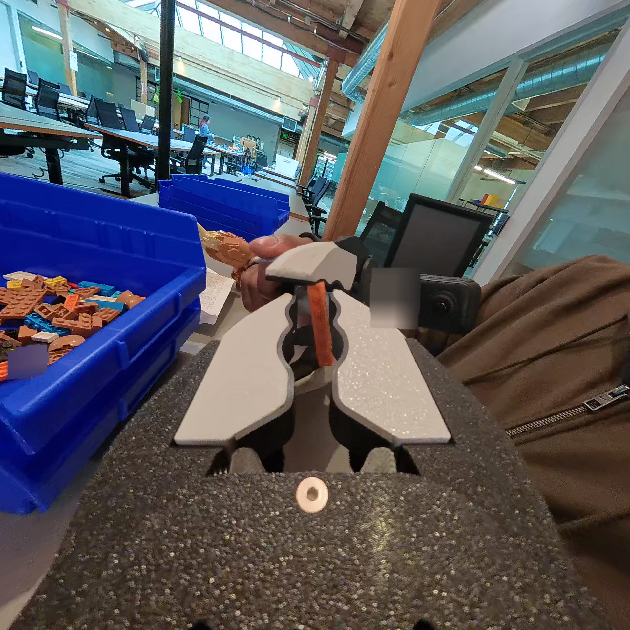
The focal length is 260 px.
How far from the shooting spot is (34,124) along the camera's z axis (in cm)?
180.0

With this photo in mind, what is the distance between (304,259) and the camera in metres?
0.135

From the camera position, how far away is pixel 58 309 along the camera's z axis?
0.232 m

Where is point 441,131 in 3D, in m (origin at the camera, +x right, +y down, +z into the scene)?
(1.577, -2.287, 3.287)

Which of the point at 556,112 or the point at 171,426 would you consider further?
the point at 556,112

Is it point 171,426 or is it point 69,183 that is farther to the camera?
point 69,183

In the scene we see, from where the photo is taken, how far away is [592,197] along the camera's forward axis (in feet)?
5.130

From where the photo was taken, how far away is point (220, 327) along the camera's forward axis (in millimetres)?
372

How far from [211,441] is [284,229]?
135.0 centimetres

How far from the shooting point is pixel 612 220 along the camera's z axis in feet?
4.780

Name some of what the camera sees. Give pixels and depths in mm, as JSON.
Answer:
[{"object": "brown brick-built model", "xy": [226, 250], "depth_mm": 405}, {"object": "perforated white sheet", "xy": [213, 296], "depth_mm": 377}]

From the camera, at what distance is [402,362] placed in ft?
0.279

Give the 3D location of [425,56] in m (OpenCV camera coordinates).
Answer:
(1.680, -3.926, 4.011)

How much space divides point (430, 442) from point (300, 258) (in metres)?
0.099

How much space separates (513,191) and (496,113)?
9.694 ft

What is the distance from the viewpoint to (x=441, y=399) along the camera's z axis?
7.3 cm

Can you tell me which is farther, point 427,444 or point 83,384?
point 83,384

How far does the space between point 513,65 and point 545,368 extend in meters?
3.346
